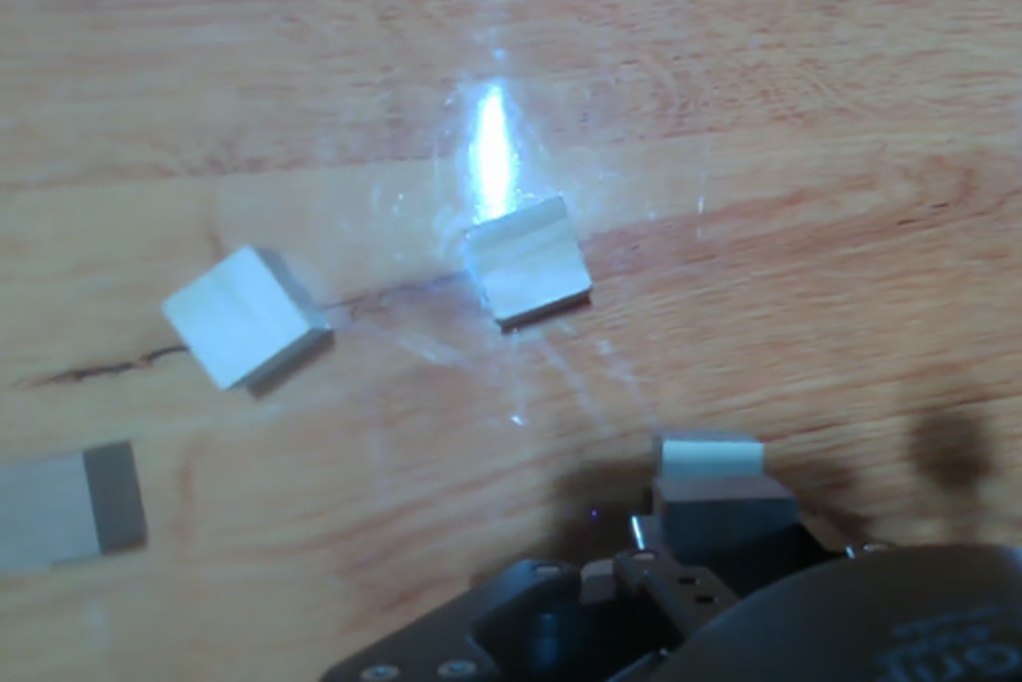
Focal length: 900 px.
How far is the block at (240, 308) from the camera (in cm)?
25.2
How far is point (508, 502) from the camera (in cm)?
28.6
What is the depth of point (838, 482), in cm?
29.1
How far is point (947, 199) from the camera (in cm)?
29.3
